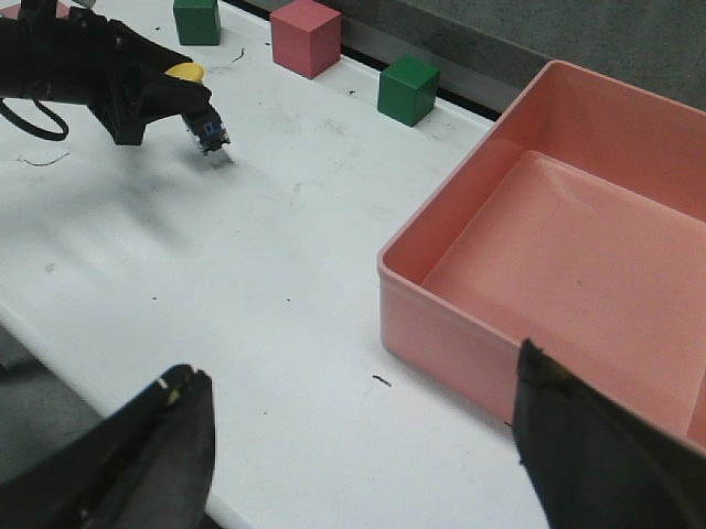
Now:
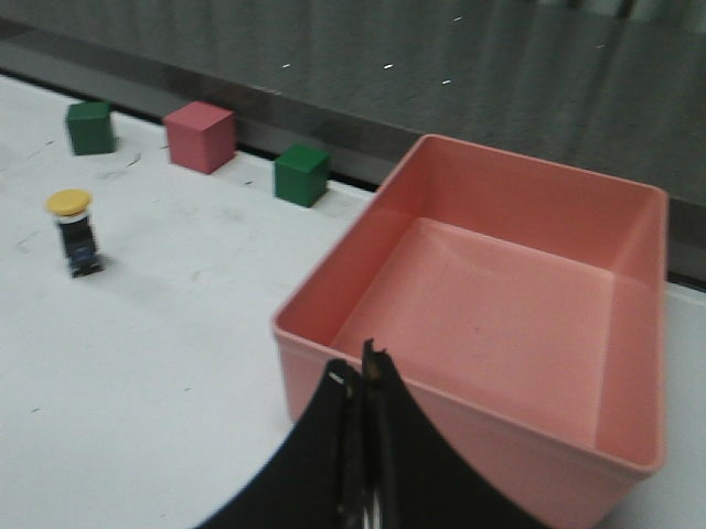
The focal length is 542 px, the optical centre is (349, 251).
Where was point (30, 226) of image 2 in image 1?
hidden
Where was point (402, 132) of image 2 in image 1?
[524, 54]
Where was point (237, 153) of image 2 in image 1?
[341, 57]
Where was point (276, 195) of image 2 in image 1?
[379, 109]
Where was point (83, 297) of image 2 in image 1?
[192, 197]
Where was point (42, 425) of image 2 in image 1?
[159, 317]
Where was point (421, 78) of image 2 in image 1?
out of view
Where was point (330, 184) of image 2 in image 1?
[436, 102]
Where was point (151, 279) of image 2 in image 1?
[255, 186]
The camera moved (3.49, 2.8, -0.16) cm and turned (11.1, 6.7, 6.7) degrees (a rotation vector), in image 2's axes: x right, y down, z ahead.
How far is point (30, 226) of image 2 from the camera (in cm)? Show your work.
In image 1: hidden, so can't triangulate
Depth ≈ 58.5 cm
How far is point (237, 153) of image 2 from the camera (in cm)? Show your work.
In image 1: (341, 57)
Lens distortion: small
With the camera's turn undone = (341, 57) rotated by (-11.1, -6.7, -6.7) degrees = (263, 173)
Disparity in x = 263 - 237 = 26 px
Pixels from centre = 263 - 349 = -86 px
Depth = (focal length * move right - pixels from centre * move ahead) / disparity = (542 * 3.49 - (-86) * (-0.16)) / 26 = (1891.58 - 13.76) / 26 = 1877.82 / 26 = 72.2 cm
